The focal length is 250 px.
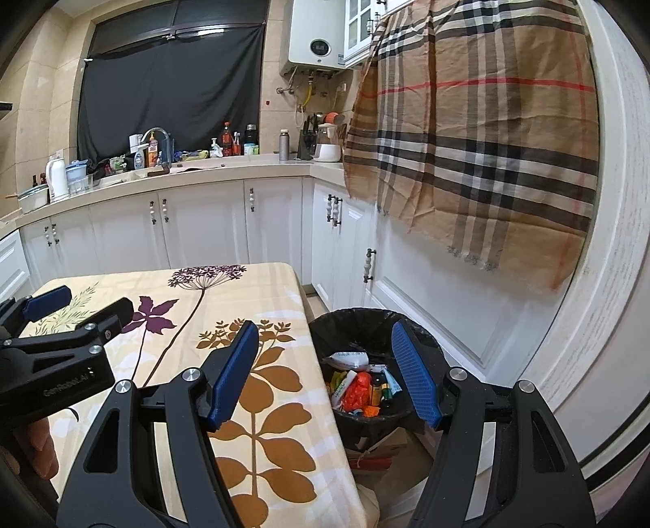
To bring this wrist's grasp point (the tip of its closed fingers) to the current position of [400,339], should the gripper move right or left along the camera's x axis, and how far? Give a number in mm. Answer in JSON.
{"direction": "right", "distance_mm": 32}

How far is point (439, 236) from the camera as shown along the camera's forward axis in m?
0.439

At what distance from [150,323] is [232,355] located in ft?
1.145

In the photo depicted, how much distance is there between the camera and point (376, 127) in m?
0.607

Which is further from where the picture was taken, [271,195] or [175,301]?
[271,195]

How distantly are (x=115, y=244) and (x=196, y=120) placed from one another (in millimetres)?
992

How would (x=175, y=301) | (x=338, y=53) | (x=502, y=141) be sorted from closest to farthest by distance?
1. (x=502, y=141)
2. (x=175, y=301)
3. (x=338, y=53)

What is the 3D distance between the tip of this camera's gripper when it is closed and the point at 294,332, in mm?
226

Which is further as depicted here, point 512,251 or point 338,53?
point 338,53

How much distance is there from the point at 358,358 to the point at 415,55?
64.8cm

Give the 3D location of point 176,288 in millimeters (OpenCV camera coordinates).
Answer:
(-293, 52, 427)

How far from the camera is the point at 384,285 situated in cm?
75.0

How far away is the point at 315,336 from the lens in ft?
1.541

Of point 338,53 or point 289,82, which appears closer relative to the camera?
point 338,53

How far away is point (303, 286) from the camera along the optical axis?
1.489m

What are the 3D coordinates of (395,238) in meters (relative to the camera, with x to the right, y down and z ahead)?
(0.190, -0.064, 0.670)

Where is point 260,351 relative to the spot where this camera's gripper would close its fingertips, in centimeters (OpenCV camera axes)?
(-8.7, 8.1, 17.6)

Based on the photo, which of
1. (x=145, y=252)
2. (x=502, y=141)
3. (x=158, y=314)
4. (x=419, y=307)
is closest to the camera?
(x=502, y=141)

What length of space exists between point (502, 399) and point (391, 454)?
0.629 meters

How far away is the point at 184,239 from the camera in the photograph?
1.109 meters

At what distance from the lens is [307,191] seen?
124.7 centimetres

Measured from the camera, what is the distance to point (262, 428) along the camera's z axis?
204 mm

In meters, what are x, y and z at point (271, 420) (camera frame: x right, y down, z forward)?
(-0.056, 0.162, 0.213)

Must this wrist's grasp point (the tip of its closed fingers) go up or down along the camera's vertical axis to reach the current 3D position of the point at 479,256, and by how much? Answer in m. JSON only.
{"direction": "up", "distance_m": 0.046}

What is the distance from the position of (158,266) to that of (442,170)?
130.8 cm

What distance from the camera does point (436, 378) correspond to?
7.4cm

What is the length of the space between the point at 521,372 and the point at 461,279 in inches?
9.19
